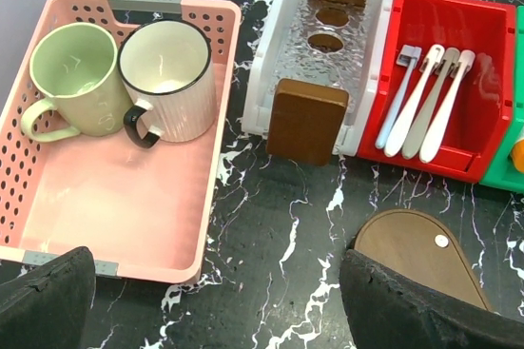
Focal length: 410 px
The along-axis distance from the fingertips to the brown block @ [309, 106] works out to 8 in.
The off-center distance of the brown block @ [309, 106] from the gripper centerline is 3 in right.
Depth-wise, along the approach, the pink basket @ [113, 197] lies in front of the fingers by 8 in.
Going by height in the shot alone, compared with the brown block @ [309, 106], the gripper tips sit lower.
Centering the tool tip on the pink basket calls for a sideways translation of 4 in left.
